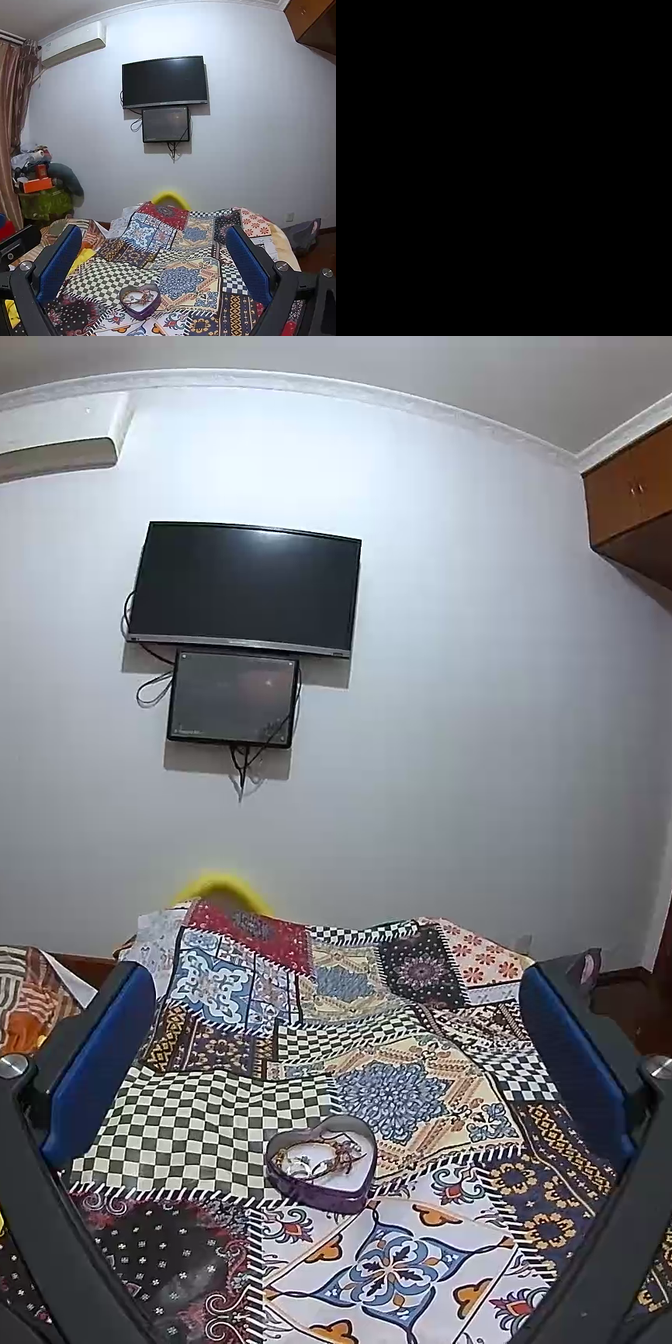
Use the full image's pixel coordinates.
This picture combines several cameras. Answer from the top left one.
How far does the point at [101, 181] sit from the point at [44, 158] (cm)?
63.1 cm.
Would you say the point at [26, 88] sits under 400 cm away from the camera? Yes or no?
Yes.
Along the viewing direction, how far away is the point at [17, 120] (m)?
1.572 m.
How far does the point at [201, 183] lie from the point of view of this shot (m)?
1.603 m.
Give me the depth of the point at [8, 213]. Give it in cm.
130.2 cm.
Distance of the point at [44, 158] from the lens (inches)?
59.5 in.
